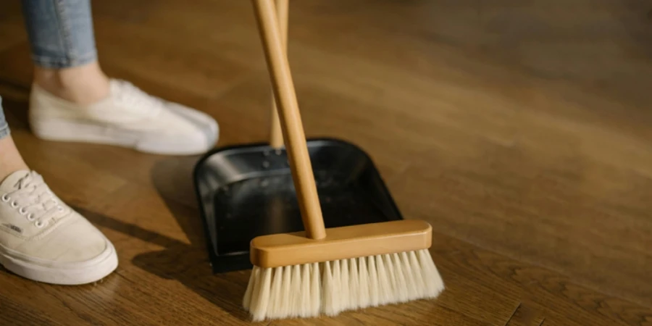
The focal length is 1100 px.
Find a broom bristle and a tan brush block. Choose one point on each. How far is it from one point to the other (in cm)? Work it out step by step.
Broom bristle: at (341, 285), depth ≈ 126.6 cm
Tan brush block: at (341, 243), depth ≈ 123.4 cm
Gap across the image ≈ 5.1 cm
Depth gap = 126.6 - 123.4 = 3.2 cm
Straight-line distance = √(gap across the image² + depth gap²) = √(5.1² + 3.2²) = 6.0 cm
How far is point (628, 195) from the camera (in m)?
1.52
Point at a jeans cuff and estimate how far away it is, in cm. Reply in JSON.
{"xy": [64, 61], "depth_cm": 149.3}
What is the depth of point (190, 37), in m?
1.88
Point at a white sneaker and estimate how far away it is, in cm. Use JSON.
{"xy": [123, 122], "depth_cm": 154.5}
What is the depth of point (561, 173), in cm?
155.2
